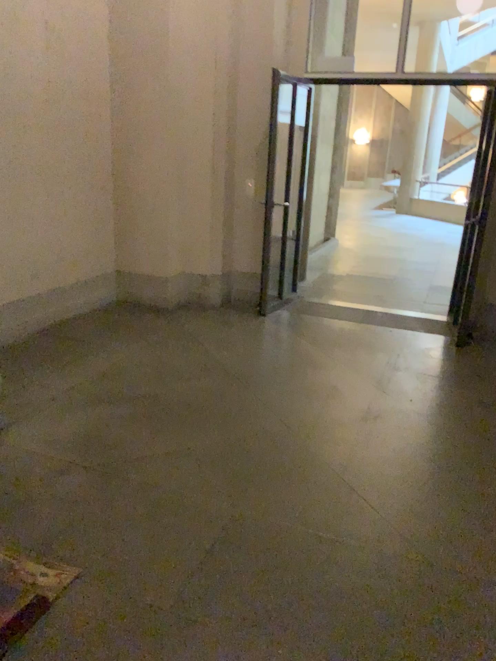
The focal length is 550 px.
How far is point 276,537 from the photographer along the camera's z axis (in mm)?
2225

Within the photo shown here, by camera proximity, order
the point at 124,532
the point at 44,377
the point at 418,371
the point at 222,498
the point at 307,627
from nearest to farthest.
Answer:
1. the point at 307,627
2. the point at 124,532
3. the point at 222,498
4. the point at 44,377
5. the point at 418,371

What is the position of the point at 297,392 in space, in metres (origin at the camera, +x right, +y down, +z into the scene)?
(0.31, 0.41, 3.55)

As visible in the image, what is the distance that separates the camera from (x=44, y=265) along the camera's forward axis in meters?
4.29

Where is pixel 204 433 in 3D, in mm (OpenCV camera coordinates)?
(-244, 571, 2988)

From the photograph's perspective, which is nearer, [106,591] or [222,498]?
[106,591]

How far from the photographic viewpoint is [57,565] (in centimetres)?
200

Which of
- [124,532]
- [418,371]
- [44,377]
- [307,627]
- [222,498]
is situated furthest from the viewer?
[418,371]

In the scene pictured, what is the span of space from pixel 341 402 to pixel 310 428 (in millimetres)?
416

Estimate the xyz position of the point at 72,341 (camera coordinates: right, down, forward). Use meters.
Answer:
(-1.36, 0.09, 4.24)

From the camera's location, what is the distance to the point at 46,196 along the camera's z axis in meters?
4.23

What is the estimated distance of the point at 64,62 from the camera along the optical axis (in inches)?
169

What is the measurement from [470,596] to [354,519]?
0.53 m

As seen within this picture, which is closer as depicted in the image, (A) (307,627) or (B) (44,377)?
(A) (307,627)

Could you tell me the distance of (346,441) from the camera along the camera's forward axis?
2.98 meters

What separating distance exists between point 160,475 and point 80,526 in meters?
0.47

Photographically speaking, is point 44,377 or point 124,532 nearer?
point 124,532

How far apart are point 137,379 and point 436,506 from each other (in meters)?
2.00

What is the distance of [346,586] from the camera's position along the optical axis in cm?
199

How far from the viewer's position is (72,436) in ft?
9.45

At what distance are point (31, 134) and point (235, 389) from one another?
93.1 inches

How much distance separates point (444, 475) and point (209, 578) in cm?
133

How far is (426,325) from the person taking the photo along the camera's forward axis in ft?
16.4
